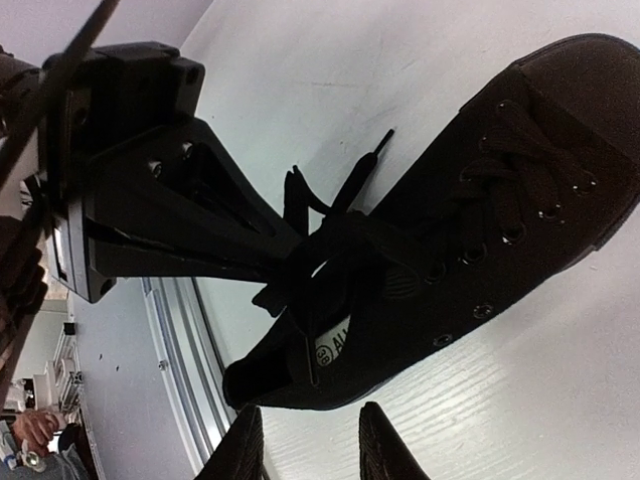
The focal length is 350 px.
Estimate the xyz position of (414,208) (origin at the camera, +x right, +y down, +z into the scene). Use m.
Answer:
(0.041, -0.014, 0.147)

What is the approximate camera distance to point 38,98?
0.078m

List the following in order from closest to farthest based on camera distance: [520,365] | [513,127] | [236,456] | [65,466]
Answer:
[236,456] < [513,127] < [520,365] < [65,466]

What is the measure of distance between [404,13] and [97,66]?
208mm

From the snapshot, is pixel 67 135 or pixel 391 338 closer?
pixel 67 135

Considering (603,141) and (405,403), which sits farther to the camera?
(405,403)

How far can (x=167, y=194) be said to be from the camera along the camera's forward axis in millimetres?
102

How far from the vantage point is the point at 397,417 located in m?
0.172

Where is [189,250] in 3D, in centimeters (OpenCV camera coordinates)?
(-4.4, 0.3, 11.2)

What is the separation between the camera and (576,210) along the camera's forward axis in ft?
0.323

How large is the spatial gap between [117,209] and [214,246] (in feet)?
0.114

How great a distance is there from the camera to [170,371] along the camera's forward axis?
30.1 cm

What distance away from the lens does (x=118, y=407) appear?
0.400 metres

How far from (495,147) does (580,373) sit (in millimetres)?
108

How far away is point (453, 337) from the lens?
12.4 cm

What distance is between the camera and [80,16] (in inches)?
14.07

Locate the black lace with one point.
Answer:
(304, 256)

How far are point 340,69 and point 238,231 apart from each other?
179 millimetres
